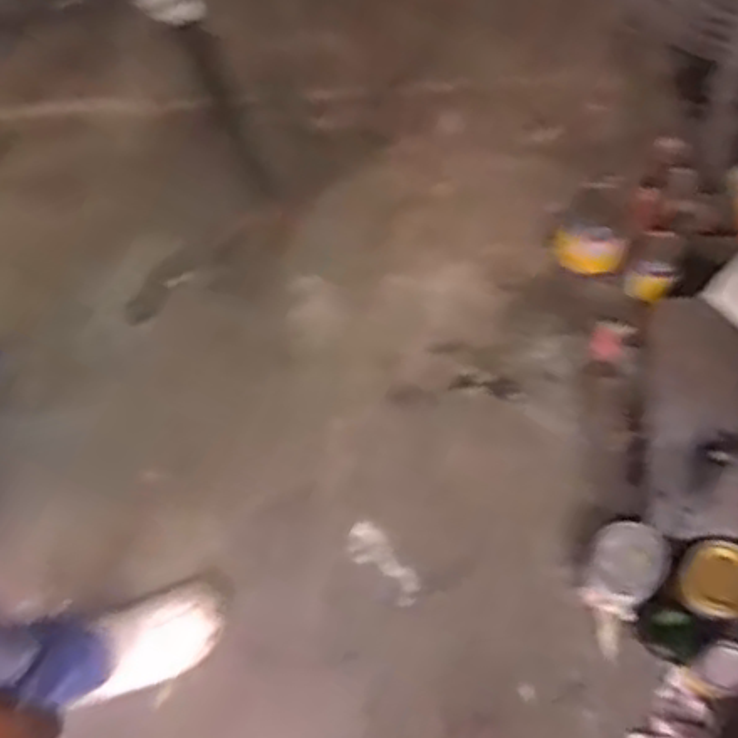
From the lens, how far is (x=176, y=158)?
181.2cm

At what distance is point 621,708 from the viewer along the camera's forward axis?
1398 mm

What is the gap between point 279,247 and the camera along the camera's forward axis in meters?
1.743

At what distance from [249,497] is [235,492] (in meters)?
0.023

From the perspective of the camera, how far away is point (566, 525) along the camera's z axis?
4.806 ft

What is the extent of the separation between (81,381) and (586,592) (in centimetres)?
89.2

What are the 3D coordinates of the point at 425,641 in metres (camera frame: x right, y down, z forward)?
(0.087, 0.412, 1.458)

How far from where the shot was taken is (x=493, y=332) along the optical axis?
1.631 metres

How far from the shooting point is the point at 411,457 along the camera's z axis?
1599 millimetres

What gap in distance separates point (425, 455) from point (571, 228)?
45.3cm

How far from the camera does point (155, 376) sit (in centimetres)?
169.1

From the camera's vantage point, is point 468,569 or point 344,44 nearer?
point 468,569

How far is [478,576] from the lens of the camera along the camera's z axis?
58.55 inches

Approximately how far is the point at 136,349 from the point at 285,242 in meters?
0.310

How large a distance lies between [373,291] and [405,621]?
1.854 feet

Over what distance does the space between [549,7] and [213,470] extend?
1083 mm

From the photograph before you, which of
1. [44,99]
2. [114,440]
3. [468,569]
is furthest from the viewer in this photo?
[44,99]

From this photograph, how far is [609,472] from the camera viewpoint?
147.0cm

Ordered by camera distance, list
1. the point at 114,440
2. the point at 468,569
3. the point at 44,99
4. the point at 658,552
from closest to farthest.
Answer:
the point at 658,552 → the point at 468,569 → the point at 114,440 → the point at 44,99

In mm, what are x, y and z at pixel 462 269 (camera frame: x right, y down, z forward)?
(164, -172, 1675)

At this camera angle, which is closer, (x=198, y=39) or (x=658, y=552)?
(x=658, y=552)

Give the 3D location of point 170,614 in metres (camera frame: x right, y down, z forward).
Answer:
(-0.287, 0.364, 1.488)

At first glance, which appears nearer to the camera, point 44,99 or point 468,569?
point 468,569
